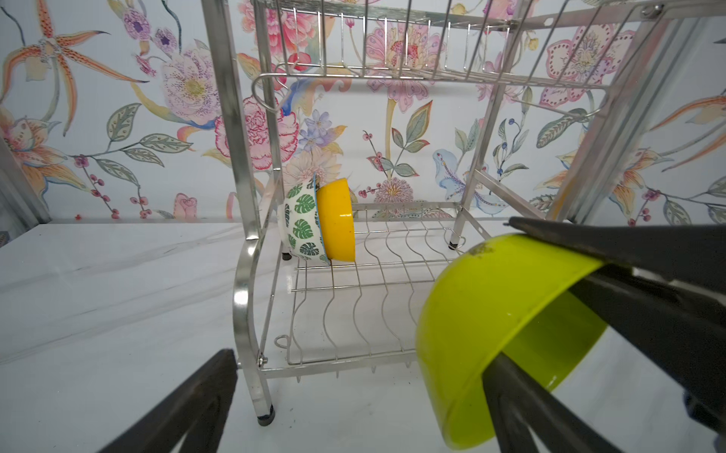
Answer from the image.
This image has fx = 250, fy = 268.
**Question:** For this image, determine the depth of the point at [418, 98]. Measure in cm. Return JSON.
**Answer:** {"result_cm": 49.9}

**Question:** the depth at the green-leaf bowl at [301, 219]? Measure in cm. Return JSON.
**Answer:** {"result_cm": 29.6}

**Question:** What's farther from the viewpoint: the orange-yellow bowl at [337, 219] or the point at [504, 182]? Return JSON.
**Answer:** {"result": "point at [504, 182]"}

**Question:** How far away does the point at [348, 392] sit from the point where this was shot? Measure in cm. Return JSON.
**Answer:** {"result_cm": 27.2}

**Question:** Less than 10 cm from the camera: is that where the point at [126, 393] is? Return JSON.
**Answer:** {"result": false}

**Question:** how far away is the point at [289, 20] from the camera in this shot
Measure in cm. Return JSON.
**Answer:** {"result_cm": 41.8}

